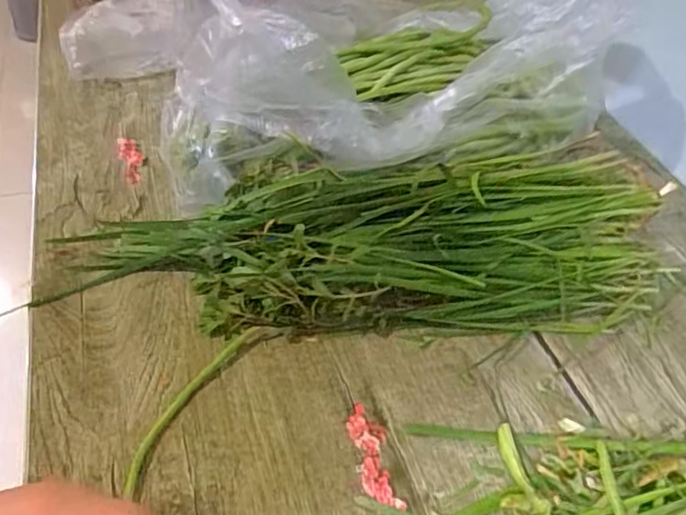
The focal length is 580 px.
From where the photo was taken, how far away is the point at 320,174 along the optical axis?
0.470 meters

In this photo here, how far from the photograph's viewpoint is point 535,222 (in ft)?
1.505

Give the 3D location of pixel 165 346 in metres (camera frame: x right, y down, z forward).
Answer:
(-0.122, 0.061, 0.393)

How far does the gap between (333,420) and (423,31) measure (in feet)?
1.332

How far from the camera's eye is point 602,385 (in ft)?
1.360

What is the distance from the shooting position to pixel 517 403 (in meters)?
0.398

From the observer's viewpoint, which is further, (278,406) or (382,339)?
(382,339)

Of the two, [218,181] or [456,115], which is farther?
[456,115]

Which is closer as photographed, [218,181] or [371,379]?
[371,379]

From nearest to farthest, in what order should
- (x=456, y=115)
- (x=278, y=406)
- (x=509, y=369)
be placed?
(x=278, y=406), (x=509, y=369), (x=456, y=115)

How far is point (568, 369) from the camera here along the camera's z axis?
0.417 metres

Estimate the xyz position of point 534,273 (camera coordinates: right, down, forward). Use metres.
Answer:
(0.142, 0.012, 0.443)

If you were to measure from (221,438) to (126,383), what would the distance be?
2.93 inches

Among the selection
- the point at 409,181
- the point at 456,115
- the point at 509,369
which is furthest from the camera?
the point at 456,115

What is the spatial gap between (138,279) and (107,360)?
2.77 inches

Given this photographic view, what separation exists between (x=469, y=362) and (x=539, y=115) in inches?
9.65

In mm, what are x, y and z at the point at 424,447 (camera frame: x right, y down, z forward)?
(51, 119, 368)

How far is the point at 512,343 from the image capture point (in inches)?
16.98

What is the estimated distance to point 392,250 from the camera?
433 mm

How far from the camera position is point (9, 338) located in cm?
182.0

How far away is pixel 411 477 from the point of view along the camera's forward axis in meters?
0.354

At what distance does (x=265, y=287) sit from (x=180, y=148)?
15.0cm

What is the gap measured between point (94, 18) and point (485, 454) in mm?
533
